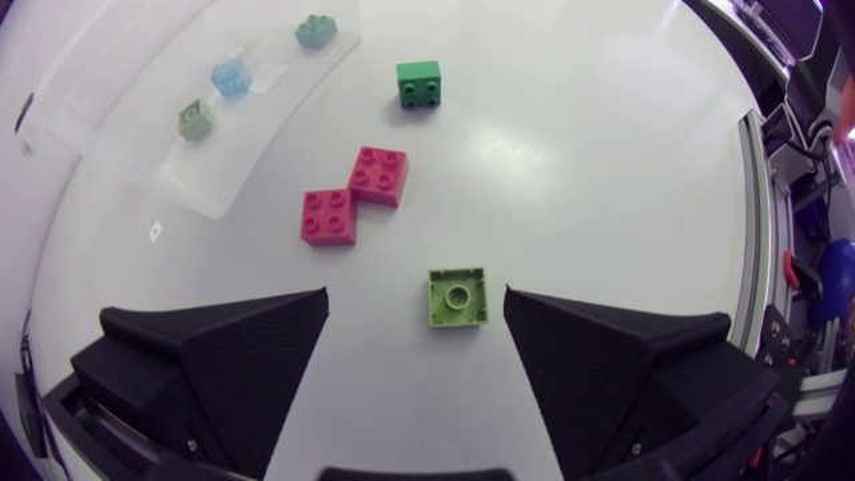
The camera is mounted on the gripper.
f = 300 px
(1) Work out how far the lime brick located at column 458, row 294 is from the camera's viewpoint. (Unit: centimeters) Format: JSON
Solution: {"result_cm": 16.4}
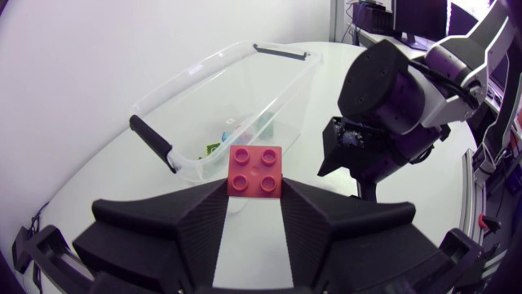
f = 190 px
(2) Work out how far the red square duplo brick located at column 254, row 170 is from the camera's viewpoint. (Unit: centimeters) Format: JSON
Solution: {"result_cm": 10.4}
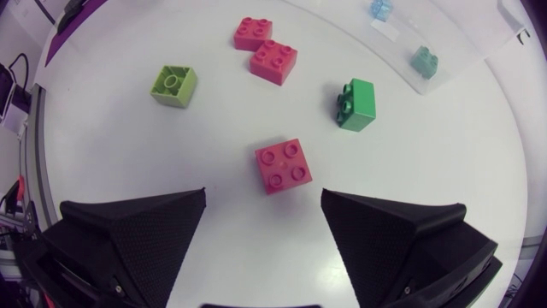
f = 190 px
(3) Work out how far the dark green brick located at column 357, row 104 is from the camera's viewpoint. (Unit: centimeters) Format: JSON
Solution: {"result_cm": 12.8}
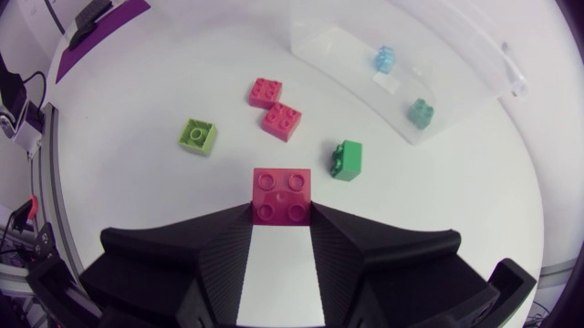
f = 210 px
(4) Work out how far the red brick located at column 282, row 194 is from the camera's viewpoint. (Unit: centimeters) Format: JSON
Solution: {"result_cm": 10.4}
